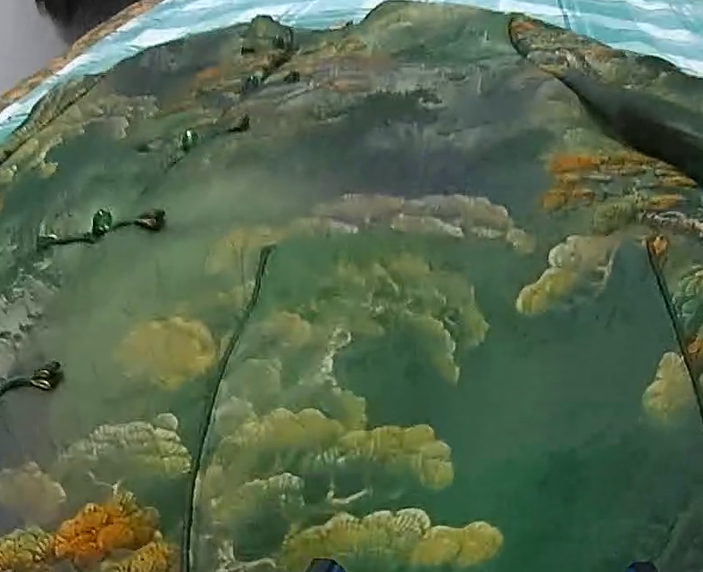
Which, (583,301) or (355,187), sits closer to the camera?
(583,301)

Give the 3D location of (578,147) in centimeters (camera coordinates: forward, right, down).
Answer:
(25.2, 10.6, -7.3)

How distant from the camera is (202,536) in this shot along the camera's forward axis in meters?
0.130

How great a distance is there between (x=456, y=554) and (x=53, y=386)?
152mm

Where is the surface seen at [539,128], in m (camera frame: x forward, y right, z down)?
(0.267, 0.091, -0.085)

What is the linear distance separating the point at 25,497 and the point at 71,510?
0.072 feet

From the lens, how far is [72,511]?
5.52 inches

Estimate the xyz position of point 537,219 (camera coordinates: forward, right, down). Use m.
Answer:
(0.205, 0.070, -0.028)

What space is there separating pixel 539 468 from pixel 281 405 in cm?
7.4

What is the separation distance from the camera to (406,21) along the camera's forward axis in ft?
1.457

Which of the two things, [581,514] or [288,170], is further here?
[288,170]

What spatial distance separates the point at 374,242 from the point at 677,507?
0.136 m

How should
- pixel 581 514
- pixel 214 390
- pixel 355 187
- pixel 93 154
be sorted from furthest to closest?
pixel 93 154 > pixel 355 187 > pixel 214 390 > pixel 581 514

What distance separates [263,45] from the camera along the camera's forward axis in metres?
0.444

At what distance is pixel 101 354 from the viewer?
18.7cm

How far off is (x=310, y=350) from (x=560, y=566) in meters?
0.095

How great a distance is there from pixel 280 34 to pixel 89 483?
1.380ft

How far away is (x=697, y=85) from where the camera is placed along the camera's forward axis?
1.018 feet

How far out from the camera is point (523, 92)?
30.1 cm

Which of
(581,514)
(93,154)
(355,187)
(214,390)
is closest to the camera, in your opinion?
(581,514)

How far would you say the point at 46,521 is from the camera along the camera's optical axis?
5.47 inches

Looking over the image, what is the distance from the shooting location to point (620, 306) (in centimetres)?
16.3

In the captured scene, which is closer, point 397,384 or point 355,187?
point 397,384
